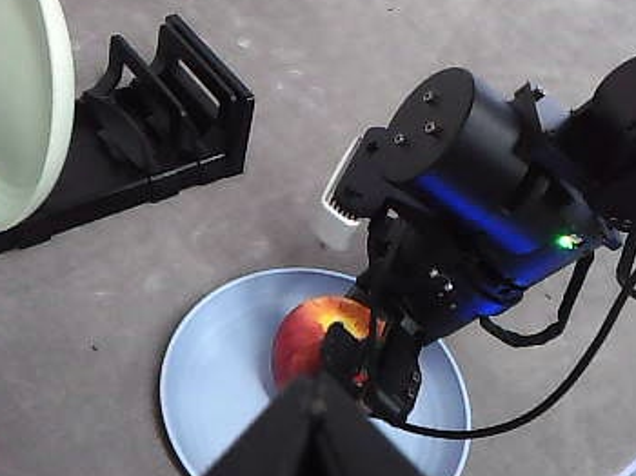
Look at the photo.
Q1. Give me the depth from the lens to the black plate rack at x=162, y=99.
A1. 62.4 cm

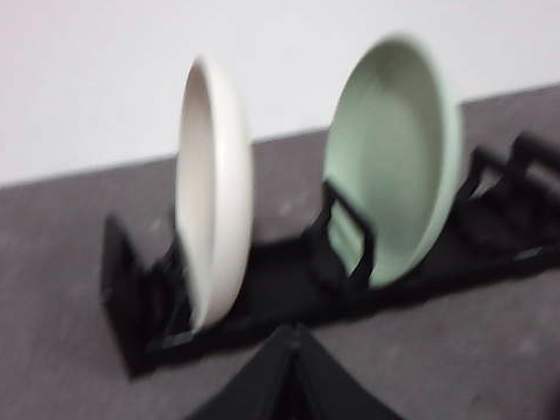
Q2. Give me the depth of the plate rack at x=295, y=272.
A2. 46.9 cm

